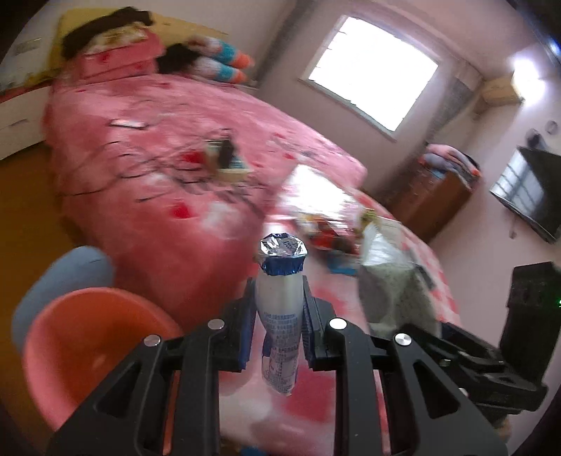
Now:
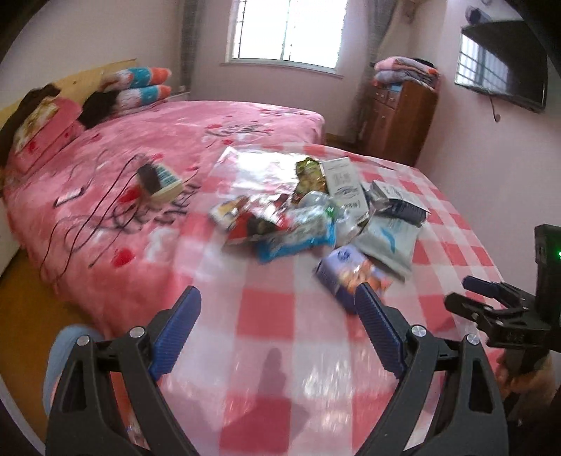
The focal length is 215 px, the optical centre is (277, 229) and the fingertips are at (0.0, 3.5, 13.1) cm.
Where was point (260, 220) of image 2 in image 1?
[345, 241]
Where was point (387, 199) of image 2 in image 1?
[416, 265]
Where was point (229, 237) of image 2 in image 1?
[310, 242]
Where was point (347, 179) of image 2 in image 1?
[394, 238]
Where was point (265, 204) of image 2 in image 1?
[340, 229]
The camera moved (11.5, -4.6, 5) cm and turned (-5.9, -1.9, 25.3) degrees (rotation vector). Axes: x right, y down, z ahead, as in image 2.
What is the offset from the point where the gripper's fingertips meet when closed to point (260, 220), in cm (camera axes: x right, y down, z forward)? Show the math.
Same point in image 1: (345, 241)
Lens distortion: small
Corrected for the turn = (345, 241) rotated by (5.9, 1.9, -25.3) degrees = (347, 187)
Parallax in x = 347 − 260 = 87 px
Pixels from centre = 347 − 277 = 70 px
Depth = (focal length × move right − pixels from centre × move ahead) / parallax = (215 × 11.5 − 70 × 5) / 87 = (2472.5 − 350) / 87 = 2122.5 / 87 = 24.4 cm
Right of the camera = (x − centre x) × depth / focal length = (260 − 277) × 24.4 / 215 = -1.9 cm
Down from the camera = (y − centre y) × depth / focal length = (220 − 229) × 24.4 / 215 = -1.0 cm
Offset = (right, down, depth) − fingertips = (-1.9, -1.0, 24.4) − (0.0, 3.5, 13.1) = (-1.9, -4.5, 11.3) cm
Between the fingers? no
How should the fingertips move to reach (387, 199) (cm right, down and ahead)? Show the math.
Same point in image 1: (416, 265)
Lens distortion: too large to triangulate
Depth by eye ≈ 29.5 cm
Right of the camera ≈ 16.8 cm
Down from the camera ≈ -4.5 cm
Offset = (right, down, depth) − fingertips = (16.8, -4.5, 29.5) − (0.0, 3.5, 13.1) = (16.8, -8.0, 16.4) cm
Between the fingers? no
